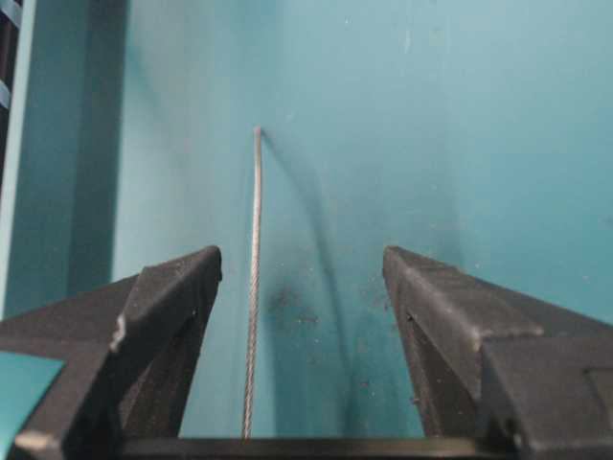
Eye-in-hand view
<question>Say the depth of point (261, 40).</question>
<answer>211 millimeters</answer>
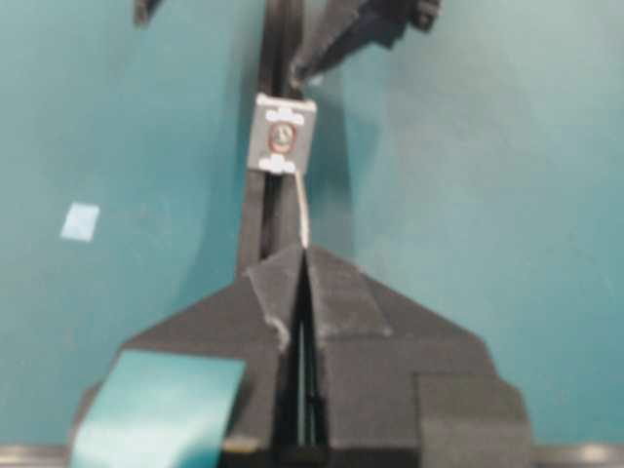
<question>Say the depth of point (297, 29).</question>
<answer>290 millimeters</answer>
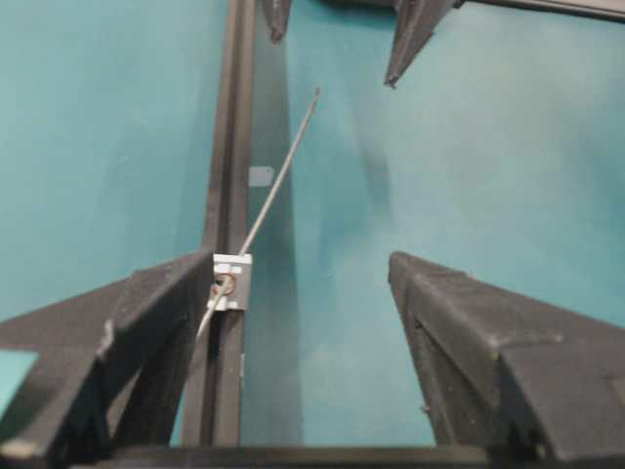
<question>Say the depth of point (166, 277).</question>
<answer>120 millimeters</answer>
